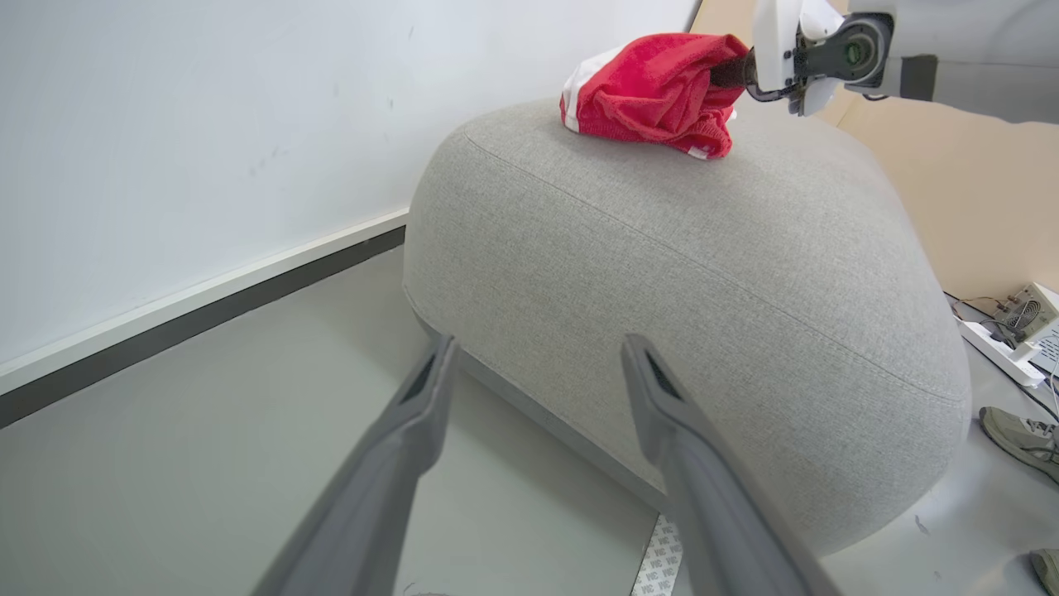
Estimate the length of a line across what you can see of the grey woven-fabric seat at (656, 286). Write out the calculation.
Physical span ≈ 52.0 cm
Endpoints: (411, 211), (968, 383)
Apparent span = √((968 - 411)² + (383 - 211)²) = 583 px
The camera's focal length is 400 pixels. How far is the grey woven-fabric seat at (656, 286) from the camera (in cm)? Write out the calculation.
Distance = focal length × physical span / apparent span = 400 × 52.0 / 583 = 35.7 cm
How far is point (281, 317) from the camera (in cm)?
57.1
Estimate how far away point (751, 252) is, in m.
0.331
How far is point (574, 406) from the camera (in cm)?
41.5
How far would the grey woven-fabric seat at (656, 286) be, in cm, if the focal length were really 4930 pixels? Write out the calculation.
Distance = focal length × physical span / apparent span = 4930 × 52.0 / 583 = 439.7 cm
